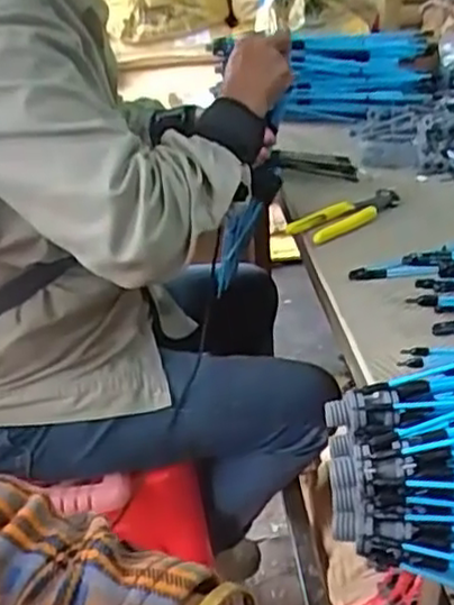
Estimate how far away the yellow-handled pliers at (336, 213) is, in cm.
82.4
